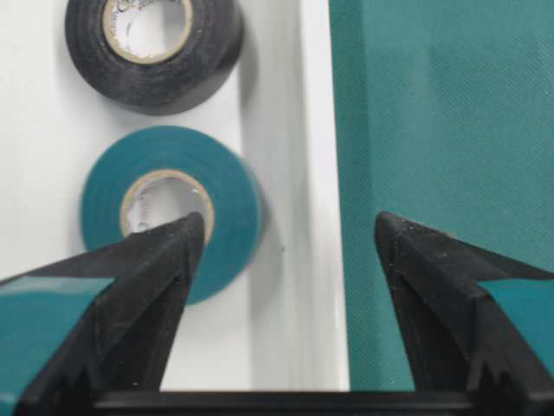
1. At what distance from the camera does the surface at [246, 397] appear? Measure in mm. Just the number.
72
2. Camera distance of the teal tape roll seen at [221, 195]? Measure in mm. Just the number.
214
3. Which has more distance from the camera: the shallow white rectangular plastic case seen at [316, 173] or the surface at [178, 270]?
shallow white rectangular plastic case seen at [316, 173]
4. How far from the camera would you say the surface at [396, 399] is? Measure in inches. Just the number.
2.8
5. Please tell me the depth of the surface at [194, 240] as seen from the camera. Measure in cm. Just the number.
14.5
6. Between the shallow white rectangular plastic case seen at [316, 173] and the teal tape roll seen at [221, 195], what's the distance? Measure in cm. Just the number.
4.5
